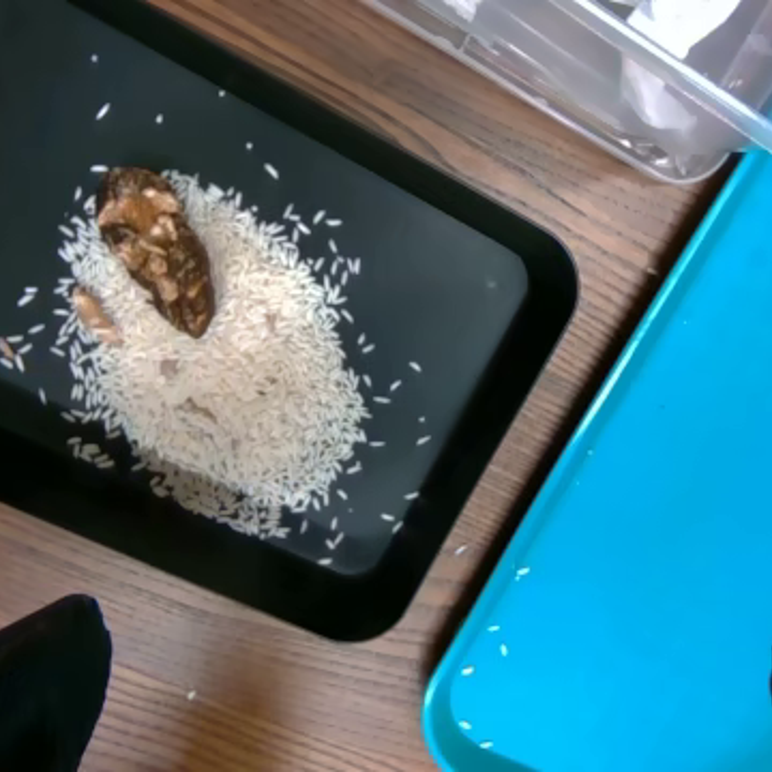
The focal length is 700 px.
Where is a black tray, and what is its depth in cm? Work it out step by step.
Location: (464, 459)
Edges: (45, 518), (238, 58)
Span in the image = √((238 − 45)² + (518 − 58)²) = 499 px
Physical span ≈ 20.2 cm
Distance from the camera = focal length × physical span / span in the image = 700 × 20.2 / 499 = 28.3 cm
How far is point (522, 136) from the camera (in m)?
0.289
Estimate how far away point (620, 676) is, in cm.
34.9
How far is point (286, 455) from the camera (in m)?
0.302
